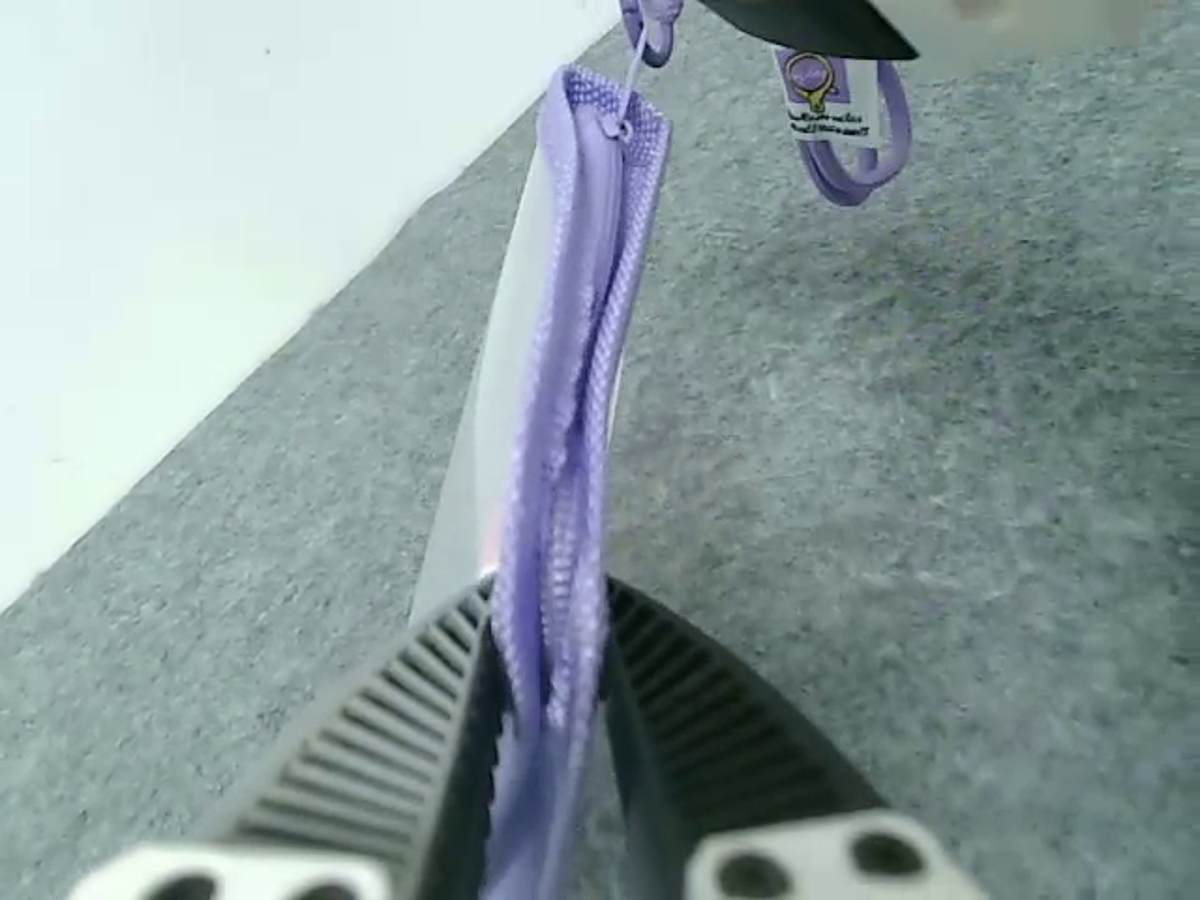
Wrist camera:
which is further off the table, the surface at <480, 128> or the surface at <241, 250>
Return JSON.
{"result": "surface at <241, 250>"}

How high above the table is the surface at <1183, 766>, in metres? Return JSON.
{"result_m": 0.000}

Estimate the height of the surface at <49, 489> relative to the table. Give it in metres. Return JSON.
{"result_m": 0.031}

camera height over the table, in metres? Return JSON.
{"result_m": 0.246}

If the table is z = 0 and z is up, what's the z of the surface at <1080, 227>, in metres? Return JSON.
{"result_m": 0.000}

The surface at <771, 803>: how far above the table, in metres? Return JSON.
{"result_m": 0.162}

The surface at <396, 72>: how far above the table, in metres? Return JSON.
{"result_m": 0.077}

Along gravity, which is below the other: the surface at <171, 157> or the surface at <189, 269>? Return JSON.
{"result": "surface at <189, 269>"}

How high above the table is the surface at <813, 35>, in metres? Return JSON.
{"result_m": 0.162}

